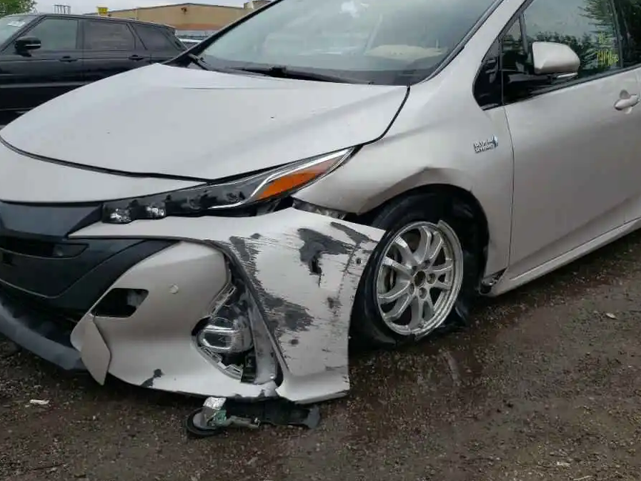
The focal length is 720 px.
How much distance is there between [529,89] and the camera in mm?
2957

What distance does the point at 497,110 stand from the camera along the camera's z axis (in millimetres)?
2832

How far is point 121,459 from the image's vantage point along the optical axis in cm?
226

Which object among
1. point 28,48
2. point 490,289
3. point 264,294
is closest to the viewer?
point 264,294

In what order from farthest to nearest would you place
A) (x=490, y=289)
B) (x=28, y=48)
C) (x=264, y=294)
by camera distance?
(x=28, y=48)
(x=490, y=289)
(x=264, y=294)

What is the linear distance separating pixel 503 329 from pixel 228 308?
1.37m

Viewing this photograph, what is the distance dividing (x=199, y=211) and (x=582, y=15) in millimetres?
2287

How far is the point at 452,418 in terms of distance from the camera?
2452 millimetres

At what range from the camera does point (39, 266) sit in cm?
233

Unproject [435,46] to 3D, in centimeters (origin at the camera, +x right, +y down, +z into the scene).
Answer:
(46, -78, 287)

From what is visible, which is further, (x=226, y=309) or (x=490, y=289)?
(x=490, y=289)

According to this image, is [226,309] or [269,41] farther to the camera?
[269,41]

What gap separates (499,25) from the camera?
9.59 ft

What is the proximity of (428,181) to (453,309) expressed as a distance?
62 cm

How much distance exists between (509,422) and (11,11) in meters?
55.1

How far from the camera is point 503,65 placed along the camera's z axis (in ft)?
9.49

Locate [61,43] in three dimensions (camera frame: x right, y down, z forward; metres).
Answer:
(-3.19, -2.43, 9.06)

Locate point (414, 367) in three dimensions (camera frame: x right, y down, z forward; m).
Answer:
(0.36, 0.48, 2.77)

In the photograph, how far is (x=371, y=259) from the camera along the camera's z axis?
248cm

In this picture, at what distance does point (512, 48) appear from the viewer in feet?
9.65

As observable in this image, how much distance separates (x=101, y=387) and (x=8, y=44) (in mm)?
7319

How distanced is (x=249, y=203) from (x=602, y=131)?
191 cm

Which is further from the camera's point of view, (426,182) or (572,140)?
(572,140)
